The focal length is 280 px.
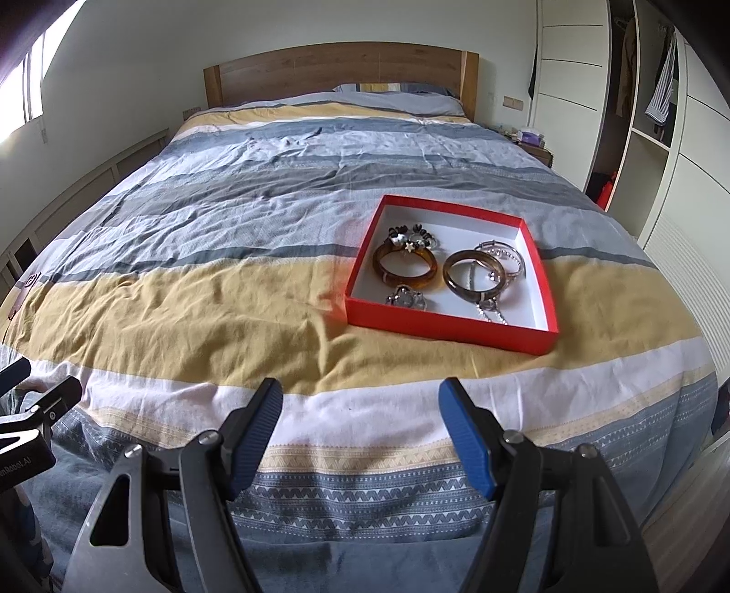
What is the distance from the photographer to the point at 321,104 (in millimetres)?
1203

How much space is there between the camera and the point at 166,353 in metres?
0.222

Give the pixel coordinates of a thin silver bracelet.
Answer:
(506, 260)

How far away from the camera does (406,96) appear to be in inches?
49.90

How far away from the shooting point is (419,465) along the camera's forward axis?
0.164m

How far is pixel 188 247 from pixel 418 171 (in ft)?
1.558

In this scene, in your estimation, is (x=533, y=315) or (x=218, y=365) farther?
(x=533, y=315)

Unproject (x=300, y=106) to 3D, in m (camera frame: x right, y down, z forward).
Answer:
(-0.326, -1.085, 1.200)

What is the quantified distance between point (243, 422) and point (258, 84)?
6.859 feet

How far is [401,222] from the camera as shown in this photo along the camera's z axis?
38.3cm

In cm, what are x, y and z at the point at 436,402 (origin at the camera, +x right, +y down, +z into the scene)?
(5.7, 7.2, 20.0)

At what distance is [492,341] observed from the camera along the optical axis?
233 mm

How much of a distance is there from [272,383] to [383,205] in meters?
0.323

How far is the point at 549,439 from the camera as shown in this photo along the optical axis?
168 millimetres

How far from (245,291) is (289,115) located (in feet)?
4.344

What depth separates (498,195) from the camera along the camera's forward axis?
45.7 cm

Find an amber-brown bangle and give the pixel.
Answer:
(405, 267)

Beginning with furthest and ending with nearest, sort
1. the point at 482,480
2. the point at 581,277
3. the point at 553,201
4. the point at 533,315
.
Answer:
the point at 553,201 → the point at 581,277 → the point at 533,315 → the point at 482,480

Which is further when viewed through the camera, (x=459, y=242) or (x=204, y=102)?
(x=204, y=102)

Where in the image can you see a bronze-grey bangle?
(472, 273)
